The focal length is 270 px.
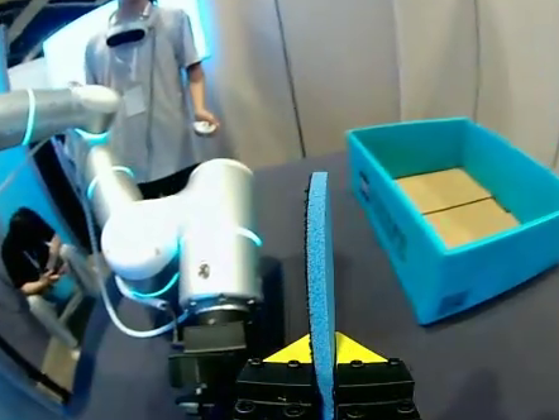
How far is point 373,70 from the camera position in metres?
1.387

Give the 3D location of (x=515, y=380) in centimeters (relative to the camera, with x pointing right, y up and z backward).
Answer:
(27.8, -20.5, -17.5)

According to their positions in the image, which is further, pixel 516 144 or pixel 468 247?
pixel 516 144

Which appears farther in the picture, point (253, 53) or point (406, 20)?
point (253, 53)

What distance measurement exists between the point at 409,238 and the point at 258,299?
0.627 ft

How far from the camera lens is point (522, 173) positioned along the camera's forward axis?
331mm

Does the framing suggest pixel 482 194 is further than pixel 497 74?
No

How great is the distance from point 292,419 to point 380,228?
0.390 meters

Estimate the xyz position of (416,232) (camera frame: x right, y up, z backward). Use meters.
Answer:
(0.151, -0.023, -0.267)

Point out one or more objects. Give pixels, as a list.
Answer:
- insole (320, 254)

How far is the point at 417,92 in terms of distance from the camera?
1430mm

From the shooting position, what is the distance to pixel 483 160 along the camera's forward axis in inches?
17.58

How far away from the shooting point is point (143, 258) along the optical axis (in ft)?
0.921

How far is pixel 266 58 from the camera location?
151.4 cm

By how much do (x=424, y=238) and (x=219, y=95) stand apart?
69.91 inches

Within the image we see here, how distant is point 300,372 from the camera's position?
8.0 centimetres

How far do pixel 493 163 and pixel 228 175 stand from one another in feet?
1.673

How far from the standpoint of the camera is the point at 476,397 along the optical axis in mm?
185
